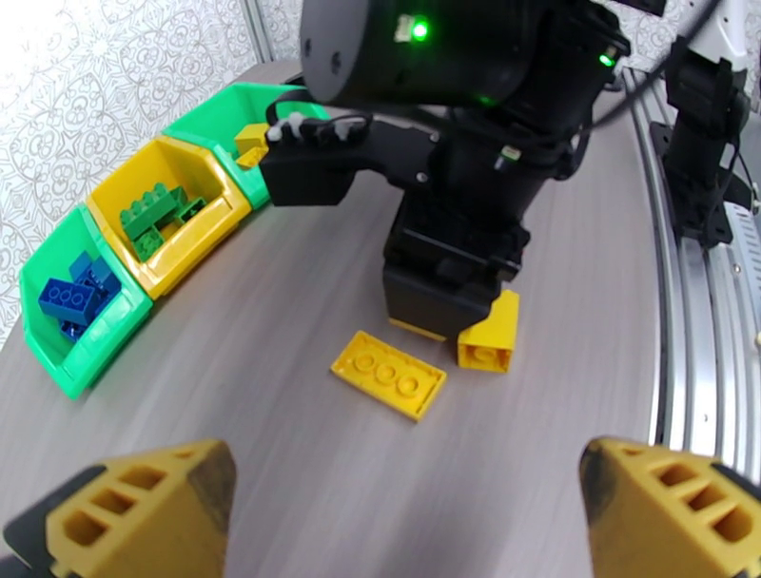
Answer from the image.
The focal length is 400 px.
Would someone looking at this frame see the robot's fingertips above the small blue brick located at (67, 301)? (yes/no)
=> no
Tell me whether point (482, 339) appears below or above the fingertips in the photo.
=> above
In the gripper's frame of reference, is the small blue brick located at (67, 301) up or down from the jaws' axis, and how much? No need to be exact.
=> down 5 cm
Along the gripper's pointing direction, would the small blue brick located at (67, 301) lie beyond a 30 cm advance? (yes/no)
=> no
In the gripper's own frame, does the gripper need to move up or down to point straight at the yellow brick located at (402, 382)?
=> down
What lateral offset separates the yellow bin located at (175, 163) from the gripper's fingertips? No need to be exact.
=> left 24 cm
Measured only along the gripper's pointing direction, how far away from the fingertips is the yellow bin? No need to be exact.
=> about 33 cm
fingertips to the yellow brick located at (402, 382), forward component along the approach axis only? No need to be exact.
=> about 12 cm
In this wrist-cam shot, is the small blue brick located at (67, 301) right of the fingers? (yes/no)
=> no
